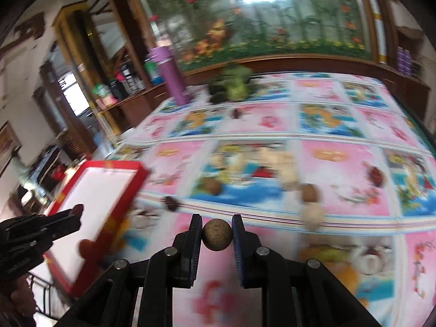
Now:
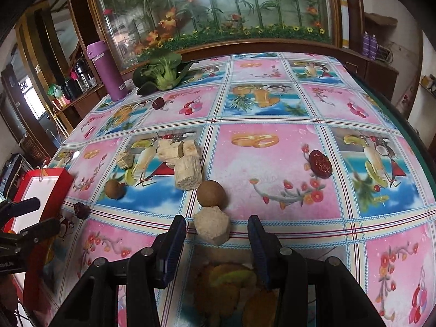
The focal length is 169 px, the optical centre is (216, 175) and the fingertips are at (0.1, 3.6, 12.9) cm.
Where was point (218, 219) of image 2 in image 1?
[320, 211]
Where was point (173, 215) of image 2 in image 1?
[281, 210]
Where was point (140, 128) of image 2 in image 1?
[223, 134]
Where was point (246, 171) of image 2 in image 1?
[328, 179]
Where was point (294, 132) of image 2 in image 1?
[356, 150]
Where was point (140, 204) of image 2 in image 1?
[242, 200]
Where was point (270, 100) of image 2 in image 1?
[334, 121]
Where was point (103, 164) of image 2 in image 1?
[189, 163]
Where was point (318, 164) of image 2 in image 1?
[376, 177]
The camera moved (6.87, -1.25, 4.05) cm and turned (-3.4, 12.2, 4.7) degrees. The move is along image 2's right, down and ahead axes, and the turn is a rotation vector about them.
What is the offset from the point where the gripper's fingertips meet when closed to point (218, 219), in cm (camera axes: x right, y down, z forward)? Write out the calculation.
In image 1: (320, 211)
Lens distortion: too large to triangulate
Depth: about 11.7 cm
Right of the camera = (x - centre x) * depth / focal length = (218 - 216) * 11.7 / 169 = 0.1 cm
Down from the camera = (y - centre y) * depth / focal length = (219 - 175) * 11.7 / 169 = 3.0 cm
Offset = (right, down, depth) - fingertips = (0.1, 3.0, 11.7) - (0.1, 3.6, 12.9) = (0.0, -0.6, -1.2) cm
Would closing now pinch that exact spot? yes
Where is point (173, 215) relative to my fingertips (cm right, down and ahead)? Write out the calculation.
In image 1: (281, 210)
Lens distortion: too large to triangulate
Depth: about 14.5 cm
Right of the camera: about -3.8 cm
Down from the camera: about 3.6 cm
Offset = (right, down, depth) - fingertips = (-3.8, 3.6, 14.5) - (0.1, 3.6, 12.9) = (-3.9, 0.0, 1.6) cm
Would closing now pinch that exact spot? no
